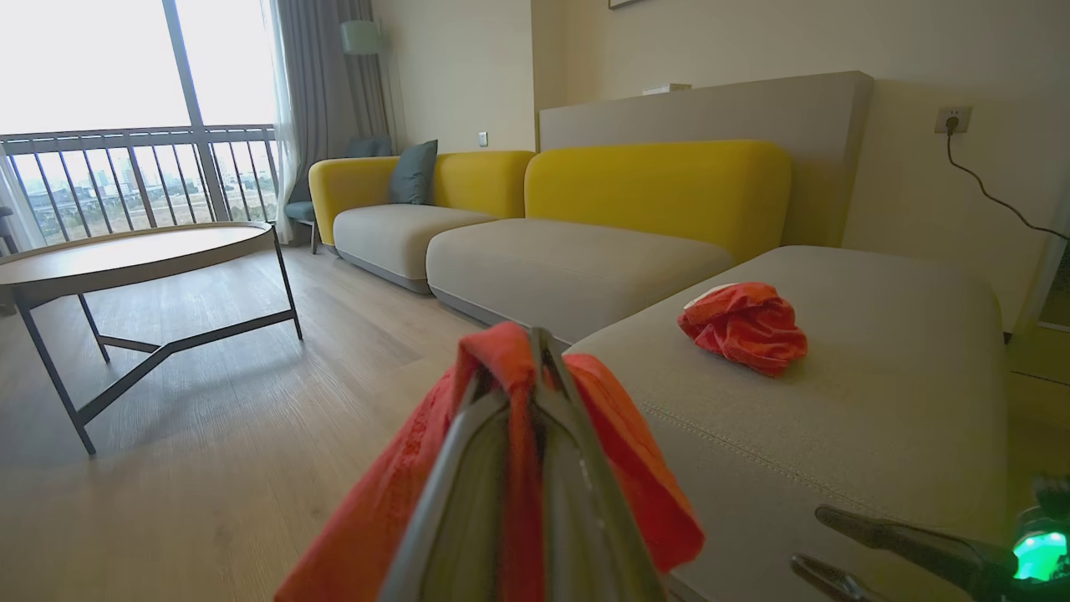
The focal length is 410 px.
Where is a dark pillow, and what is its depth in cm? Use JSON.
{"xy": [414, 170], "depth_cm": 260.8}
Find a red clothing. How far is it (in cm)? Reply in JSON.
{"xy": [737, 323], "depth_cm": 54.2}
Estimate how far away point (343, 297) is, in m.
2.022
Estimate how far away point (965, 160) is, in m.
1.214
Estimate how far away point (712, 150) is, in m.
1.345
